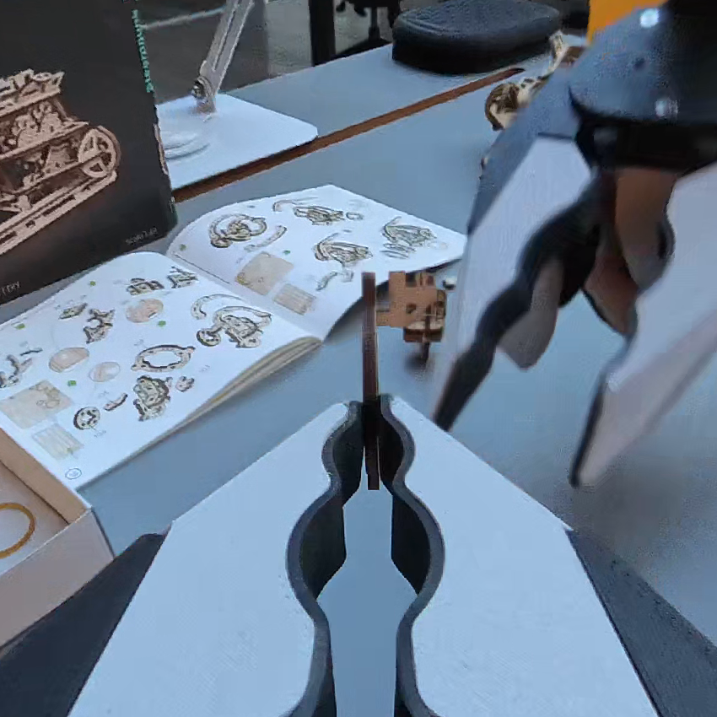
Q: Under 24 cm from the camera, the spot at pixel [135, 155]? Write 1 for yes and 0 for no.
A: 0
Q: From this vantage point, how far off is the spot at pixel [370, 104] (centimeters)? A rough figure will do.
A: Maybe 69 cm.
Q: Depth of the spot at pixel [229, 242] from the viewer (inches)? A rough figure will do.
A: Somewhere near 17 in.
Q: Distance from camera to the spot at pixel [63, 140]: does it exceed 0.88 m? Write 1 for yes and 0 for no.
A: 0
